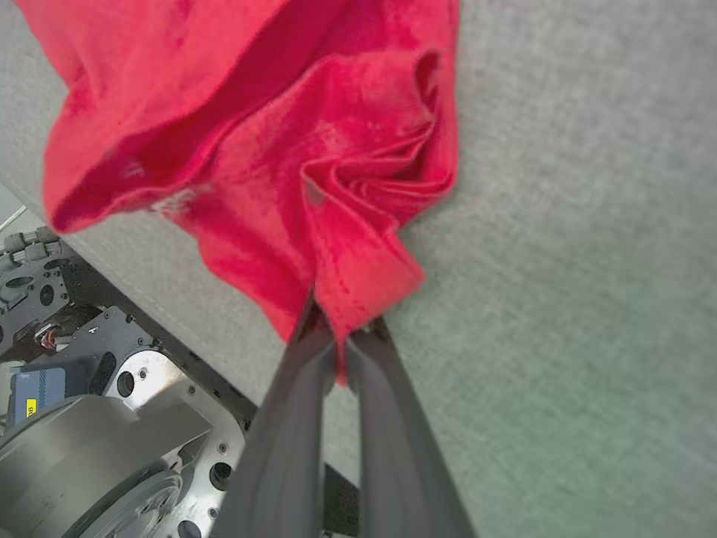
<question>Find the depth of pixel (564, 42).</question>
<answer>91mm</answer>
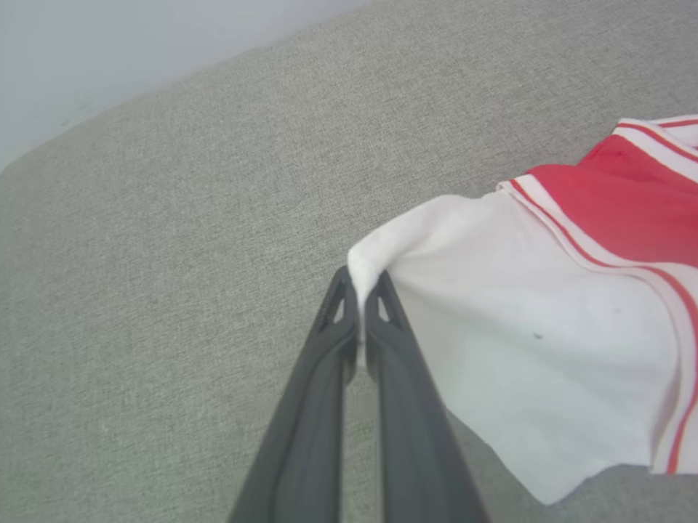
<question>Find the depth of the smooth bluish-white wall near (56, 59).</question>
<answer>420mm</answer>
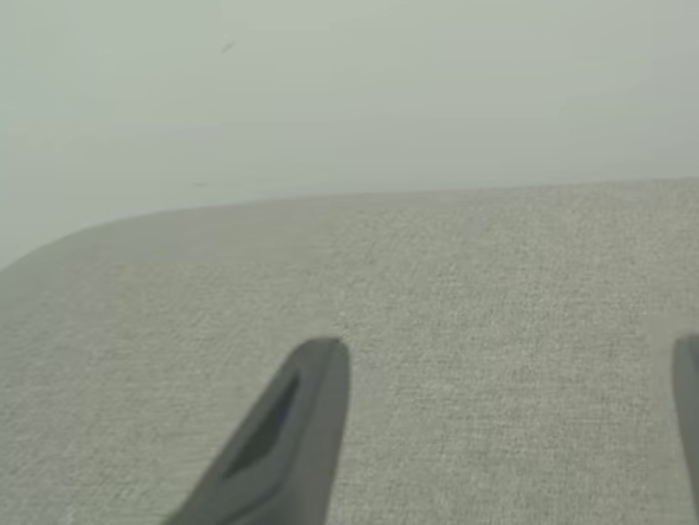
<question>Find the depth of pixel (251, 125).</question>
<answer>712mm</answer>
